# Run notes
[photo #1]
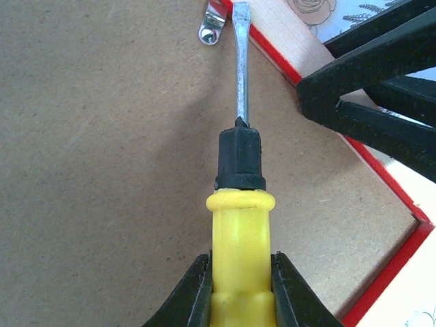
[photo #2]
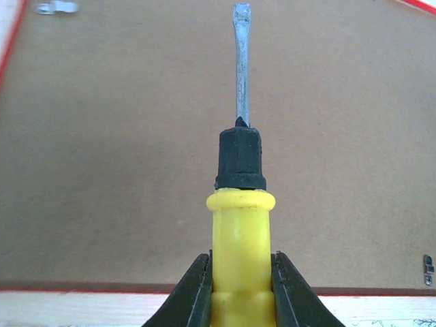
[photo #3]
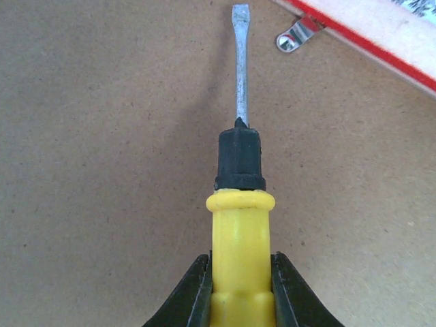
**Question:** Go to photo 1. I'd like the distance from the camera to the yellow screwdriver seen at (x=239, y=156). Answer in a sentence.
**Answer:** The camera depth at the yellow screwdriver seen at (x=239, y=156) is 3.3 inches.

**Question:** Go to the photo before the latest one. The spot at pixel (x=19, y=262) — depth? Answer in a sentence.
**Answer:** The spot at pixel (x=19, y=262) lies at roughly 6.2 inches from the camera.

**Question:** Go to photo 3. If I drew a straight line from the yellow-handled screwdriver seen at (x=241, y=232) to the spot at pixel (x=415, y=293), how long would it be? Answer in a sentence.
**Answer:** The real-world distance between the yellow-handled screwdriver seen at (x=241, y=232) and the spot at pixel (x=415, y=293) is approximately 3.1 inches.

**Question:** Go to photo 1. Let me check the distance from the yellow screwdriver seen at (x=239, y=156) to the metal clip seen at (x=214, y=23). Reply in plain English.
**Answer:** Straight-line distance, the yellow screwdriver seen at (x=239, y=156) to the metal clip seen at (x=214, y=23): 2.2 inches.

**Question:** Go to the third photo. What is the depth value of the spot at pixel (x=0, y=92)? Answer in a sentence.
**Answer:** In camera coordinates, the spot at pixel (x=0, y=92) has a depth of 4.9 inches.

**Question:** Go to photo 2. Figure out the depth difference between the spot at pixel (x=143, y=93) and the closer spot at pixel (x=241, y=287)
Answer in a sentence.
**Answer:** The spot at pixel (x=143, y=93) is farther from the camera than the spot at pixel (x=241, y=287) by 5.1 inches.

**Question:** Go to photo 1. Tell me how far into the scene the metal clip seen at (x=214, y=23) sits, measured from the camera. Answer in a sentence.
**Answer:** Measured from the camera, the metal clip seen at (x=214, y=23) is 4.3 inches away.

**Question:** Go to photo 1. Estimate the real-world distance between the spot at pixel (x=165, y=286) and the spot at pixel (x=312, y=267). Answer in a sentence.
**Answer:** Between the spot at pixel (x=165, y=286) and the spot at pixel (x=312, y=267), the distance is 2.2 inches.

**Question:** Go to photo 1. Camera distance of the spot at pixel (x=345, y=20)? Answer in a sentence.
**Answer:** From the look of it, the spot at pixel (x=345, y=20) is 5.1 inches from the camera.

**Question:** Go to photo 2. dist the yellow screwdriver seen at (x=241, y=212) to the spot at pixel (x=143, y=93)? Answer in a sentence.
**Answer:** Between the yellow screwdriver seen at (x=241, y=212) and the spot at pixel (x=143, y=93), the distance is 5.8 inches.

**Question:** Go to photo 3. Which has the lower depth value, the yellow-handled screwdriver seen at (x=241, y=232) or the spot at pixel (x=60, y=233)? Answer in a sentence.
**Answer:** Out of the yellow-handled screwdriver seen at (x=241, y=232) and the spot at pixel (x=60, y=233), closest to the camera is the yellow-handled screwdriver seen at (x=241, y=232).

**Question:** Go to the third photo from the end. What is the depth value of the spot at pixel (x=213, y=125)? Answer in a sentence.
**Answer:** The estimated depth of the spot at pixel (x=213, y=125) from the camera is 4.3 inches.

